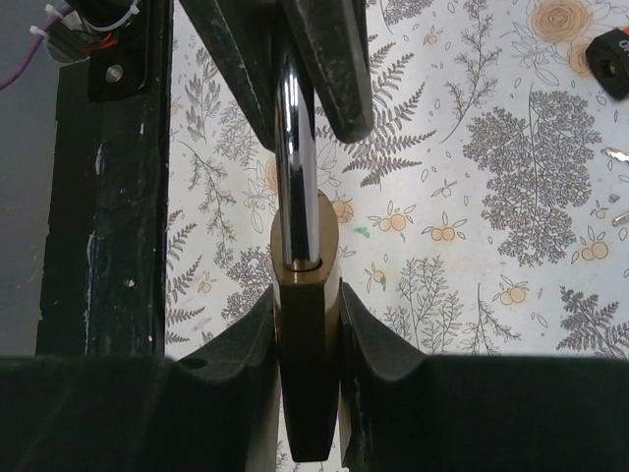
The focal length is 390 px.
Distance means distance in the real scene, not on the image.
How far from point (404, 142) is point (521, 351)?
17.0 cm

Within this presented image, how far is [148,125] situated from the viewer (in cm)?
36.8

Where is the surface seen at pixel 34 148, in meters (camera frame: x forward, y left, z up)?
(0.398, 0.292, 0.095)

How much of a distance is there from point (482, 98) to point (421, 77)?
0.166 feet

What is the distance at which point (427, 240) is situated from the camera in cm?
28.1

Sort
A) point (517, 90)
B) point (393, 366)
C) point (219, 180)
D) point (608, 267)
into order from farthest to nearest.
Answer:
point (219, 180) → point (517, 90) → point (608, 267) → point (393, 366)

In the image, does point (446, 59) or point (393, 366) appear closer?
point (393, 366)

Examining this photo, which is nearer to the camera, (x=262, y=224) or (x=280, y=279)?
(x=280, y=279)

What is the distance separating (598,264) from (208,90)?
341 mm

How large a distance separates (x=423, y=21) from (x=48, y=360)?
14.26 inches

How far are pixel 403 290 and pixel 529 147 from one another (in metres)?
0.138

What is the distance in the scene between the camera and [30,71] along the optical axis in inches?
16.74

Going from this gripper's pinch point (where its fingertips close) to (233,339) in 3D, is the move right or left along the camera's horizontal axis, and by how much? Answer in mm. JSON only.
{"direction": "left", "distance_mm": 17}

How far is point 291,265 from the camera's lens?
78mm

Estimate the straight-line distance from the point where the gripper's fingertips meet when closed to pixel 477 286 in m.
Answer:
0.163

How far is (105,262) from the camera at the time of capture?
0.347 m

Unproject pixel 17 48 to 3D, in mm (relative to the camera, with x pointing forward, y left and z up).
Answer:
(439, 342, 220)

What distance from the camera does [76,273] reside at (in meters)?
0.351

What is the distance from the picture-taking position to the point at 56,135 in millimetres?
395

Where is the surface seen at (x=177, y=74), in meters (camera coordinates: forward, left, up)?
(0.371, 0.133, 0.161)

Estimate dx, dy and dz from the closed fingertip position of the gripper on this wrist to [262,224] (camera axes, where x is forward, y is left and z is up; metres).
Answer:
(0.166, 0.041, 0.032)

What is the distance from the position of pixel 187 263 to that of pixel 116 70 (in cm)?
22.0

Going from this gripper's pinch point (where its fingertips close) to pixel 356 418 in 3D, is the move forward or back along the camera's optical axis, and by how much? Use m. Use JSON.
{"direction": "back", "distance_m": 0.062}

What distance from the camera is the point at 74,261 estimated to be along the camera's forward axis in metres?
0.354

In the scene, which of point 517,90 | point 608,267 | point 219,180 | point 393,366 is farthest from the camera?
point 219,180

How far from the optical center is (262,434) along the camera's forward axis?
9.1 centimetres
